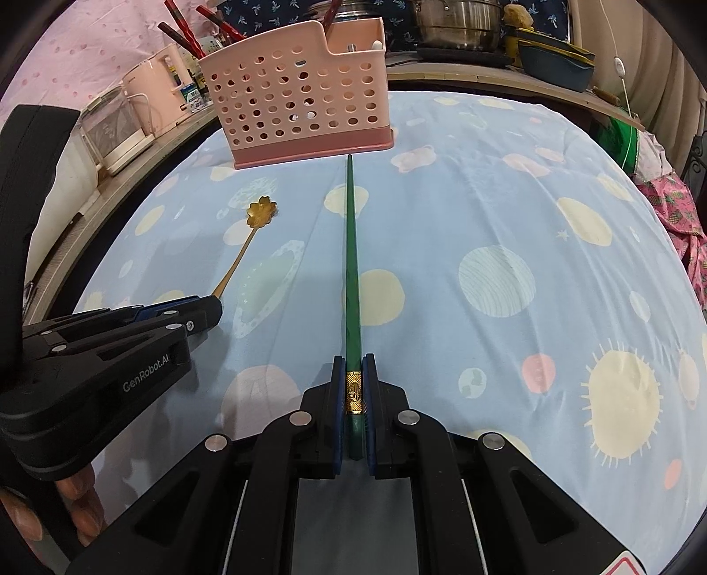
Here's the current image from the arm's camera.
Input: Looking at this photo, what's the depth of the pink perforated utensil holder at (x=300, y=105)? Use centimetres. No need to be exact. Leave out the unit.
Output: 21
Input: Looking at this photo, what's the depth of the green chopstick at (x=351, y=247)? Use centimetres. No need to be exact. Leave out the unit.
Output: 17
Input: Looking at this photo, what's the depth of the spot at (x=497, y=208)? Use centimetres. No need to be exact. Leave out the unit.
Output: 17
Input: Looking at this photo, what's the depth of the spot at (x=526, y=423)? Use centimetres. No need to be exact. Leave out the unit.
Output: 10
Input: Looking at this photo, what's the depth of the spot at (x=385, y=178)? Use centimetres. No need to be exact. Leave out the unit.
Output: 21
Input: Looking at this photo, what's the depth of the spot at (x=457, y=155)? Use centimetres. No need to be exact. Leave out the unit.
Output: 22
Input: If I'm looking through this camera, how far away is the spot at (x=202, y=85)? Use centimetres. No need to be exact. Leave out the unit.
Output: 64
Input: Estimate how far from the lens the spot at (x=368, y=527) is. Use centimetres. No need to be exact. Leave out the unit.
Output: 8
